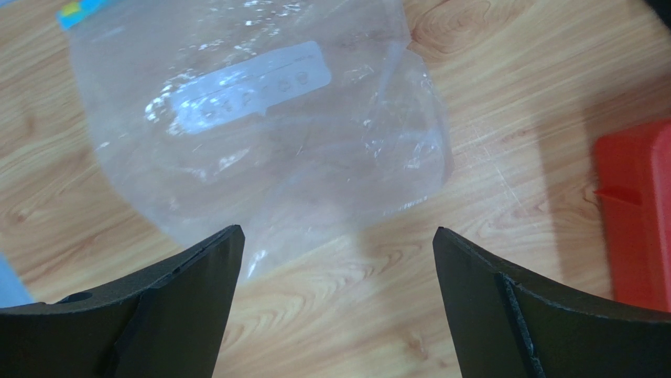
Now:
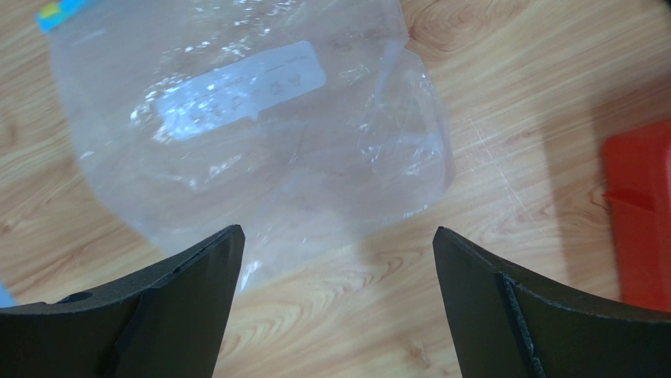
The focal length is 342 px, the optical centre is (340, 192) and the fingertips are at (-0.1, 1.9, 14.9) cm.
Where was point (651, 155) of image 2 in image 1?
[639, 153]
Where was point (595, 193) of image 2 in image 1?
[587, 190]
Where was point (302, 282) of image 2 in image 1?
[305, 273]
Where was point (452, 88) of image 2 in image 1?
[451, 88]
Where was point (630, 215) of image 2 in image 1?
[621, 211]
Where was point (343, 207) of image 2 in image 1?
[346, 199]
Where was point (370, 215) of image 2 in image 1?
[372, 206]
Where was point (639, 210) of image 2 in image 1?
[630, 206]
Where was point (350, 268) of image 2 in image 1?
[352, 260]
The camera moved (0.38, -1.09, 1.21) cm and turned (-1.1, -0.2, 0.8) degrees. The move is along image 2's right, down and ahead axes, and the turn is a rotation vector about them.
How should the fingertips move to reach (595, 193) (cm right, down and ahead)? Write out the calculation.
In image 1: (587, 190)
Lens distortion: small
Without the rotation = (587, 190) rotated by (1.1, 0.2, -0.8) degrees = (589, 180)
Disparity in y = 180 - 193 = -13 px
Pixels from centre = 180 - 192 = -12 px
Depth = (focal length * move down - pixels from centre * move ahead) / disparity = (342 * (-1.09) - (-12) * 1.21) / (-13) = (-372.78 - (-14.52)) / (-13) = -358.26 / (-13) = 27.6 cm
Right of the camera ~ 20.9 cm
Down from the camera ~ 0.1 cm
From the fingertips = (right, down, depth) - fingertips = (20.9, 0.1, 27.6) - (-0.1, 1.9, 14.9) = (21.0, -1.8, 12.7) cm
Between the fingers? no
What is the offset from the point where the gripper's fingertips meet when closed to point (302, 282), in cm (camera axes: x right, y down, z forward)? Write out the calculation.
In image 1: (305, 273)
Lens distortion: small
Without the rotation = (305, 273) rotated by (1.1, 0.2, -0.8) degrees = (307, 267)
Disparity in y = 267 - 282 = -15 px
Pixels from centre = 267 - 192 = 75 px
Depth = (focal length * move down - pixels from centre * move ahead) / disparity = (342 * (-1.09) - 75 * 1.21) / (-15) = (-372.78 - 90.75) / (-15) = -463.53 / (-15) = 30.9 cm
Right of the camera = (x - centre x) * depth / focal length = (302 - 340) * 30.9 / 342 = -3.4 cm
Down from the camera = (y - centre y) * depth / focal length = (282 - 192) * 30.9 / 342 = 8.1 cm
From the fingertips = (right, down, depth) - fingertips = (-3.4, 8.1, 30.9) - (-0.1, 1.9, 14.9) = (-3.3, 6.2, 16.0) cm
Between the fingers? no
